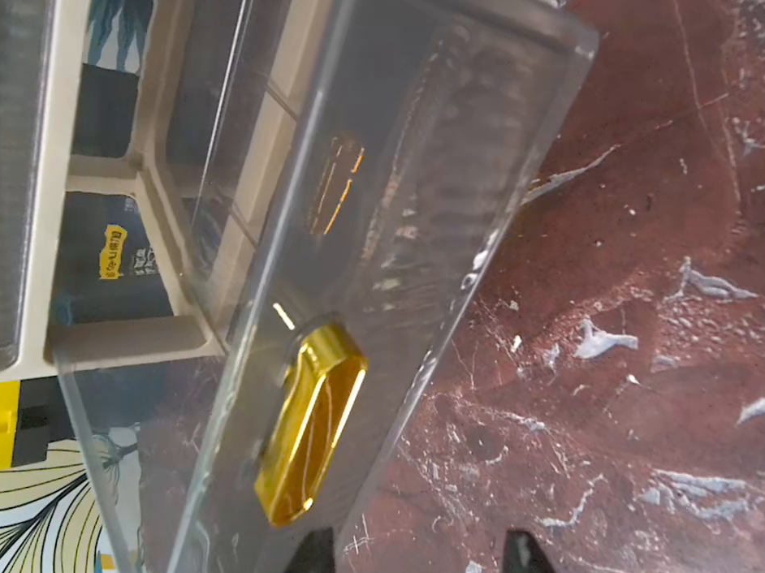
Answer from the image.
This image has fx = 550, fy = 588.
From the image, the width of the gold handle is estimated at 1.4 cm.
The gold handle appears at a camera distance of 11.6 cm.
